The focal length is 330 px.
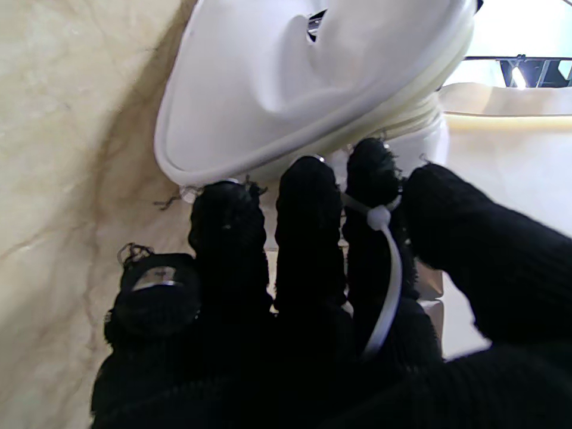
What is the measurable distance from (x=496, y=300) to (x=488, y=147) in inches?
39.07

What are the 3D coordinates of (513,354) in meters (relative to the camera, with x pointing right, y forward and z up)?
(0.036, 0.050, -0.022)

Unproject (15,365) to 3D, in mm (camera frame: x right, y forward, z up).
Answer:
(-110, 136, -62)

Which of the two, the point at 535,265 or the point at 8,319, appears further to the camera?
the point at 8,319

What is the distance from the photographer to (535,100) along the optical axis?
38.67 inches

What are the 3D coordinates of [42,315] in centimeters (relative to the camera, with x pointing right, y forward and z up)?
(-10.5, 14.3, -4.3)

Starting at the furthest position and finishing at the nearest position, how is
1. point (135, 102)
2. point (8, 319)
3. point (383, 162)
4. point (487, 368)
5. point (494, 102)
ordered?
point (494, 102) → point (135, 102) → point (8, 319) → point (383, 162) → point (487, 368)

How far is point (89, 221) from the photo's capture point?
0.521ft

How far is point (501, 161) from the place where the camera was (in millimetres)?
822

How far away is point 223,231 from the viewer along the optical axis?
95mm

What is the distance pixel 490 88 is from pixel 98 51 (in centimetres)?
123.8

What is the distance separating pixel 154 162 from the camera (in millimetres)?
193

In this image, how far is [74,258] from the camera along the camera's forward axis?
0.154m

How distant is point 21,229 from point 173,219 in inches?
3.51

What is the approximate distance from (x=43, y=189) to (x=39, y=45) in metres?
0.057

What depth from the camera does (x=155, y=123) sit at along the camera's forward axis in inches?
7.45

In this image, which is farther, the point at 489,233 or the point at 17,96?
the point at 17,96

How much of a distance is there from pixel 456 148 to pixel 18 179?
0.996 m

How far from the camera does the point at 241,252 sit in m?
0.096

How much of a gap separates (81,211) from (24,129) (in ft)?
0.135

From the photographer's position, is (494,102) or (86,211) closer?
(86,211)

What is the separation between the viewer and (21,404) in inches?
5.49

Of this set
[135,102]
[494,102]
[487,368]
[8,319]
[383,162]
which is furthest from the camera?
[494,102]
